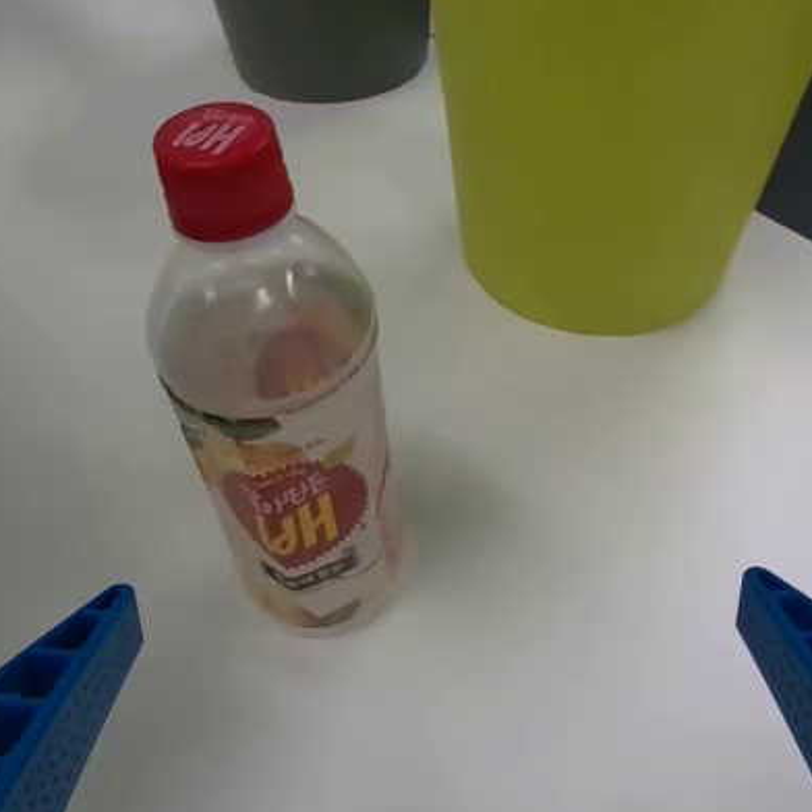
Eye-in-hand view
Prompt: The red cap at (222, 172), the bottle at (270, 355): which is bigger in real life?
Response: bottle

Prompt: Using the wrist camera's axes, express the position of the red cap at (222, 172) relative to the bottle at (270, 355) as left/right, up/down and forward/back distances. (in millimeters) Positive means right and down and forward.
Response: -5, -42, -29

